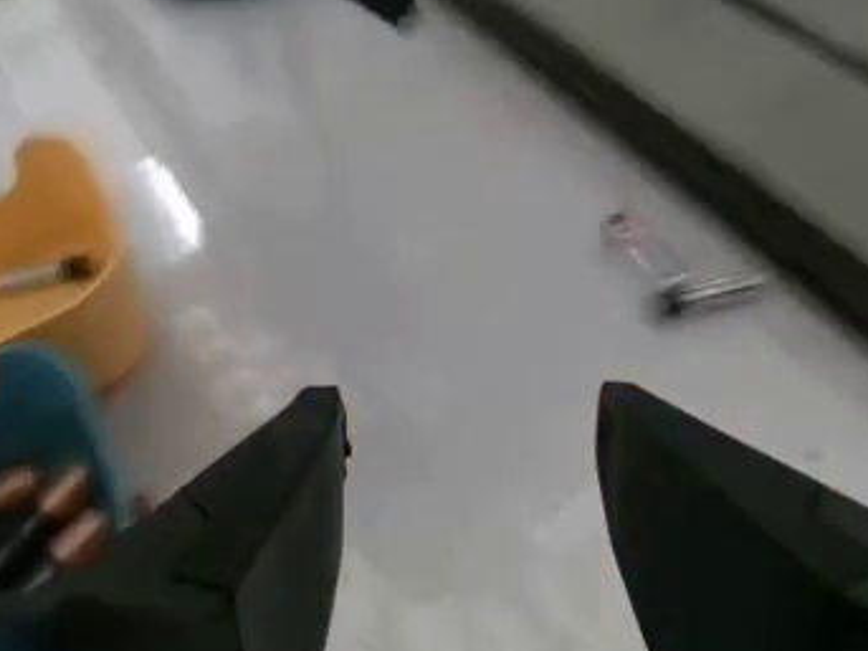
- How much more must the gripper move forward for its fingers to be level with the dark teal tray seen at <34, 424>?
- Roughly 15.2 centimetres ahead of the tips.
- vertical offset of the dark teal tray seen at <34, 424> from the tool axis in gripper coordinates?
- For the arm to point straight at the dark teal tray seen at <34, 424>, its up/down shift in the gripper's frame is 8.6 centimetres down.
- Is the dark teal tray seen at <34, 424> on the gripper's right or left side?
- It's left for the dark teal tray seen at <34, 424>.
